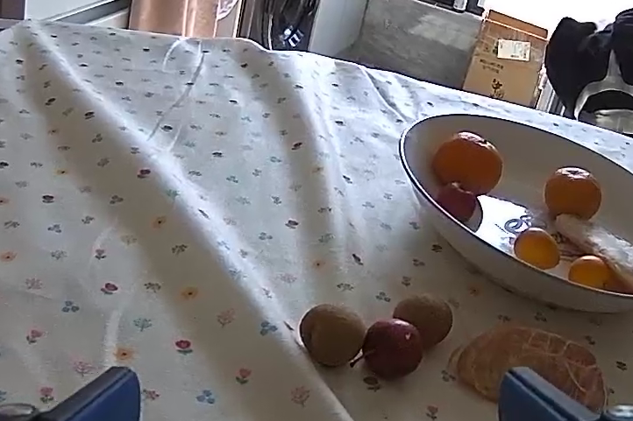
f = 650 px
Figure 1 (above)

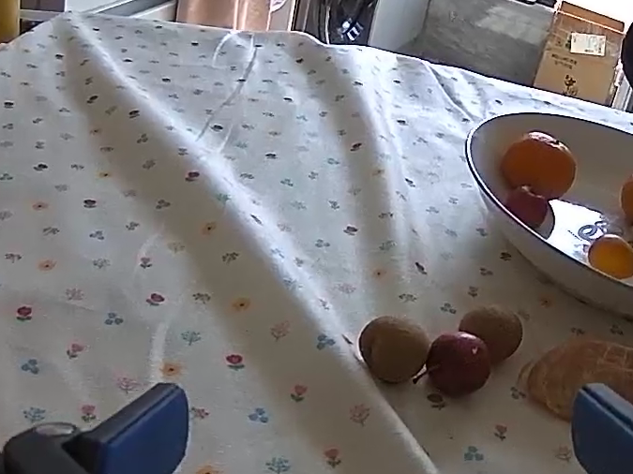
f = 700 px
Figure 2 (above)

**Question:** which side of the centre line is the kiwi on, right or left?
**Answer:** right

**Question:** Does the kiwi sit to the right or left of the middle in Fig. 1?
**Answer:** right

